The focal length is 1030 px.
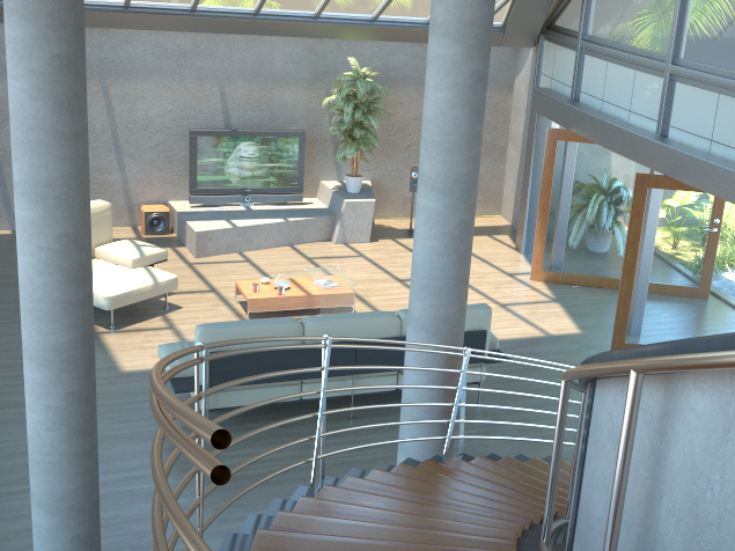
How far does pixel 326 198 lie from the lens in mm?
14730

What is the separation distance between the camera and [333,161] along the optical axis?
15058 mm

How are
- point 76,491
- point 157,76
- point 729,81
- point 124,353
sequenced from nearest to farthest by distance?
point 76,491
point 729,81
point 124,353
point 157,76

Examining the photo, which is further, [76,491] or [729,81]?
[729,81]

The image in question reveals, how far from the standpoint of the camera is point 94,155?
1393cm

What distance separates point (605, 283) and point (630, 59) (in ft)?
9.88

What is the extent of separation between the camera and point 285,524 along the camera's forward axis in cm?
406

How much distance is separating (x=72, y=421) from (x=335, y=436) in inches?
123

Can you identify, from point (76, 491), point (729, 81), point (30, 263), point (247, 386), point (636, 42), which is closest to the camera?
point (30, 263)

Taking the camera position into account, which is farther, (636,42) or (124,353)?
(636,42)

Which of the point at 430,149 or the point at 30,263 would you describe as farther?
the point at 430,149

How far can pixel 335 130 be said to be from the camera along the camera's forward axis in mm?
14137

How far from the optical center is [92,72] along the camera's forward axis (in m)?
13.6

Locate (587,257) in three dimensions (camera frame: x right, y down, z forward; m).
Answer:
(2.81, -0.23, 12.93)

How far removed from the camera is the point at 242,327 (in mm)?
8469

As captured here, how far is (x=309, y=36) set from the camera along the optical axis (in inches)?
530

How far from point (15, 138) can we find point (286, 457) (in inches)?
147

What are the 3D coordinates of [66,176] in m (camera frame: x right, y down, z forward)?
(-1.56, -0.51, 5.51)

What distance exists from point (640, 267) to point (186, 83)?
22.2 ft

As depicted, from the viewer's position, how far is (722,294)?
34.5 feet

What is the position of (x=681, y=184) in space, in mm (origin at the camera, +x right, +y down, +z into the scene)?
(3177, -924, 10204)

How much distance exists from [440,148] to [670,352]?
3.78m

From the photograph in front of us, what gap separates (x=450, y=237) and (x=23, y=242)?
8.04ft
